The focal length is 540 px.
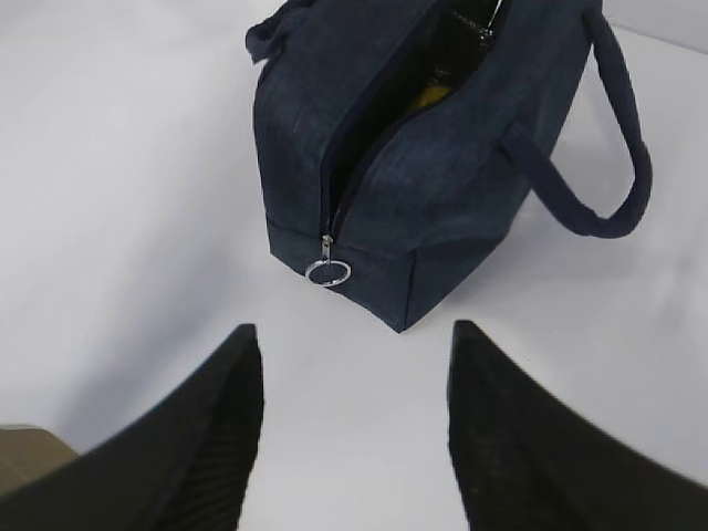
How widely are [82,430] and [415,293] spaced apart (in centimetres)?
25.2

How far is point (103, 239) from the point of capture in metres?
0.469

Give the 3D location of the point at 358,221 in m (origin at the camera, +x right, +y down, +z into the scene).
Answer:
(0.001, -0.014, 0.307)

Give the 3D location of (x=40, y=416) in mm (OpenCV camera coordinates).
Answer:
(-226, 122, 391)

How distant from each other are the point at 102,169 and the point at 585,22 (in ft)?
1.384

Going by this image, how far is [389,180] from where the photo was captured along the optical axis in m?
0.274

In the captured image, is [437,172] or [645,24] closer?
[437,172]

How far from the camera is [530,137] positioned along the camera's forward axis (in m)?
0.276

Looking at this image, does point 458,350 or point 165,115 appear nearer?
point 458,350

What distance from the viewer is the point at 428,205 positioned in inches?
10.90

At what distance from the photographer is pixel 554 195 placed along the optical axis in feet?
0.920

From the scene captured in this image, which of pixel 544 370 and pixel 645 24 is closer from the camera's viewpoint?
pixel 544 370

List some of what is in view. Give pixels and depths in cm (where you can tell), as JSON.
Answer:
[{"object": "lemon", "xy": [434, 99]}, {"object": "bag", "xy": [465, 166], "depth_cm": 26.8}]

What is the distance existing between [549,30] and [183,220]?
12.66 inches

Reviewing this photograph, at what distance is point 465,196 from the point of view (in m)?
0.280

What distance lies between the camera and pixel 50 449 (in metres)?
0.373

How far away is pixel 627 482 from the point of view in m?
0.065

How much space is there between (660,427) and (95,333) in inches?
15.85
